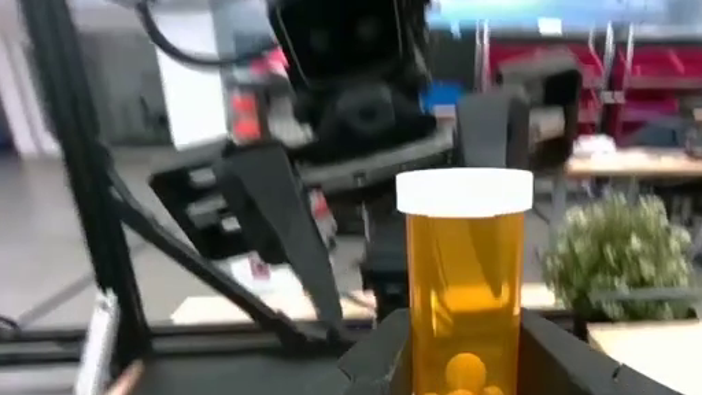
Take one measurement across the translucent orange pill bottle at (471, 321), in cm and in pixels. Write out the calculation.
Real size ≈ 2.2 cm
Edge pixels: (410, 321), (520, 321)
Size in the image = 520 − 410 = 110 px
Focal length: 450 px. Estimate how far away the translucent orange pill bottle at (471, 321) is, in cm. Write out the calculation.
Distance from the camera = focal length × real size / size in the image = 450 × 2.2 / 110 = 9.0 cm
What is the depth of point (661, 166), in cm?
241.5
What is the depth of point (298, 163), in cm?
18.8
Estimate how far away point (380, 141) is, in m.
0.189
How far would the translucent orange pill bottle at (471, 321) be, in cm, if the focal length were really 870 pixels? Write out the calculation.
Distance from the camera = focal length × real size / size in the image = 870 × 2.2 / 110 = 17.4 cm
